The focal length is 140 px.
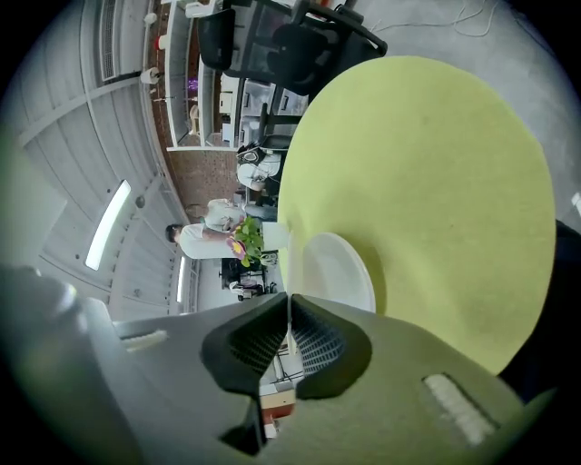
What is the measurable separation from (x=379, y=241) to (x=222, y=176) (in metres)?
3.141

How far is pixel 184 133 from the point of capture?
153.6 cm

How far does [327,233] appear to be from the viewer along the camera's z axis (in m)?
0.154

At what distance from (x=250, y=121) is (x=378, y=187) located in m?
1.835

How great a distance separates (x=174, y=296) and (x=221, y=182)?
10.141 ft

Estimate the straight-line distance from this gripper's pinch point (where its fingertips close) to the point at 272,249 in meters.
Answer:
0.206

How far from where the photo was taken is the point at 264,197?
2602mm

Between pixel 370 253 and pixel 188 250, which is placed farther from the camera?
pixel 188 250

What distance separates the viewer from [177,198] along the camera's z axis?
8.874ft

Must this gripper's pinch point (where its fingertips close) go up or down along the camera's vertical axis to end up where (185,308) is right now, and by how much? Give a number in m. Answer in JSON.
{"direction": "down", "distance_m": 2.313}

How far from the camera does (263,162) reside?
4.095 ft

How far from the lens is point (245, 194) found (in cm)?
285.9

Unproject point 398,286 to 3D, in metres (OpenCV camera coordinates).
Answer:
(0.080, 0.044, 0.082)

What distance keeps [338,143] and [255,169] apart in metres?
1.333

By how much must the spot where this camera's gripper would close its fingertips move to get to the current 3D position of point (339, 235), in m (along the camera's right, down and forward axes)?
(0.063, -0.044, 0.046)

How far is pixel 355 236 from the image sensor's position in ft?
0.422

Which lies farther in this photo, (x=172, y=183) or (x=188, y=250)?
(x=172, y=183)

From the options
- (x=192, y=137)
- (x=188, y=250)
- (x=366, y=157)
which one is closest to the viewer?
(x=366, y=157)

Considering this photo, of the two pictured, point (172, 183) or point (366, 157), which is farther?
point (172, 183)

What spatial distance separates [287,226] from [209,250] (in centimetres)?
117.7

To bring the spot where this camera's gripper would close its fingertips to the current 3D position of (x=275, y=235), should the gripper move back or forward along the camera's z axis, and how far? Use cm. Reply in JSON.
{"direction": "forward", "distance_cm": 20.0}

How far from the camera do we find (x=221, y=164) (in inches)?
94.31

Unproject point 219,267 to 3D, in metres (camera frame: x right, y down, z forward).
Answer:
(-2.715, 1.490, 4.728)

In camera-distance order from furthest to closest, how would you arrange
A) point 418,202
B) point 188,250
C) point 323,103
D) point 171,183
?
point 171,183
point 188,250
point 323,103
point 418,202

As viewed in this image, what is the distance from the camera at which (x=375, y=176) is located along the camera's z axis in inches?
4.05

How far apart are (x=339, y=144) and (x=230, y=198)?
136.09 inches

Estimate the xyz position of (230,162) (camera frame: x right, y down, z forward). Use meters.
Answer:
(-1.185, -1.282, 2.388)
